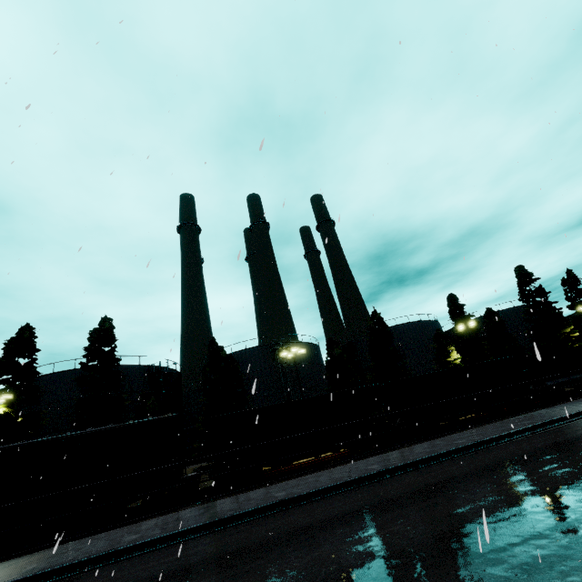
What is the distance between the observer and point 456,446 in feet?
46.1

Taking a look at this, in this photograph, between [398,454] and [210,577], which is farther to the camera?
[398,454]

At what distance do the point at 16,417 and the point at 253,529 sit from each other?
2697 cm

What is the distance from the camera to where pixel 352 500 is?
397 inches

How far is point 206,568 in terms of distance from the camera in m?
7.05

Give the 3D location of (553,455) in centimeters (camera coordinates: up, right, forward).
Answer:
(-553, 883, 980)

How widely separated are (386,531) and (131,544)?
892 cm

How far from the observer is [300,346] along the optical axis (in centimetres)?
4019

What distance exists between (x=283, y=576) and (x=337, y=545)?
152 cm

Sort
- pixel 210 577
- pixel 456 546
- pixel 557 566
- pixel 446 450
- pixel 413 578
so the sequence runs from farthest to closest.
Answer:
pixel 446 450, pixel 210 577, pixel 456 546, pixel 413 578, pixel 557 566

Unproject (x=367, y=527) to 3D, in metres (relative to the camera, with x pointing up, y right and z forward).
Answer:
(-5.88, 1.91, 7.22)

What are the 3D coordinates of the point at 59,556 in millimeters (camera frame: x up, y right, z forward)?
(-9876, -8593, 10805)

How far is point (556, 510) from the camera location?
5.75 meters

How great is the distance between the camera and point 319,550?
21.5 ft

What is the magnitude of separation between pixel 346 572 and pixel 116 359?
29147 mm

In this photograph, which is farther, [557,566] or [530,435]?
[530,435]

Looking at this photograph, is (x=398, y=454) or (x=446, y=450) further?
(x=398, y=454)

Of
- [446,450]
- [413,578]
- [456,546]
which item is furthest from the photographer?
[446,450]

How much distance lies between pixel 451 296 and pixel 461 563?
54.3 meters

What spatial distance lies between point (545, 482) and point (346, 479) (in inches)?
282

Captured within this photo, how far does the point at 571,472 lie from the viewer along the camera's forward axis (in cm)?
772

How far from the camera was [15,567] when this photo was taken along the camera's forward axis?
10.8 meters

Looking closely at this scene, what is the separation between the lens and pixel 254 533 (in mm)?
9008
